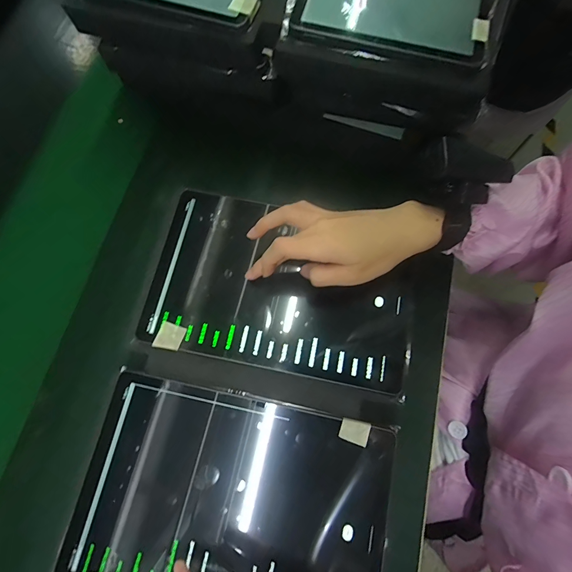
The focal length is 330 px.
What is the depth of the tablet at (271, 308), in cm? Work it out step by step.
Edges: (158, 264), (409, 317)
Actual span ≈ 25.6 cm
Span in the image = √((409 - 158)² + (317 - 264)²) = 257 px
Depth = focal length · actual span / span in the image = 330 · 25.6 / 257 = 32.9 cm
